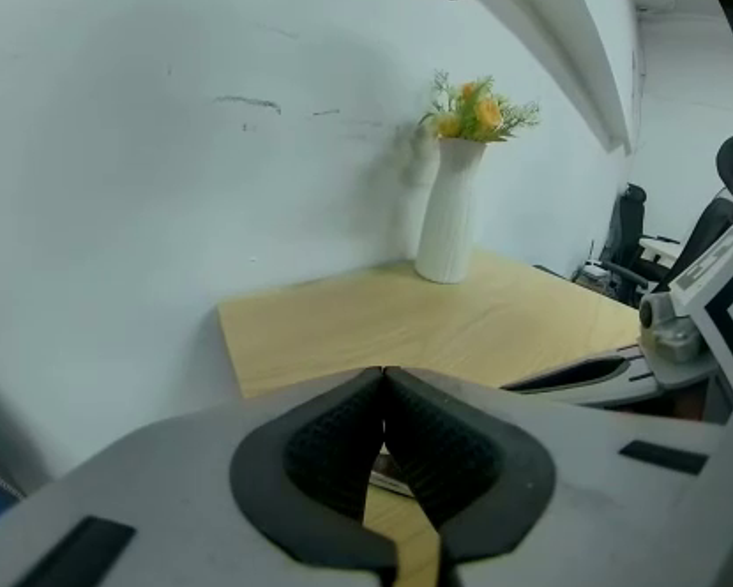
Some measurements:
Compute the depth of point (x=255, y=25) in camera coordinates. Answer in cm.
21.3 cm.
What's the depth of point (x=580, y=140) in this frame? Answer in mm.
1014 mm.
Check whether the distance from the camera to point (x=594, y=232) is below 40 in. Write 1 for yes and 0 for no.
0
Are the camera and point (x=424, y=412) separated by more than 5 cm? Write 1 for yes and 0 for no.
1
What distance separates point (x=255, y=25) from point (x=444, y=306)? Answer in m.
0.467 m.
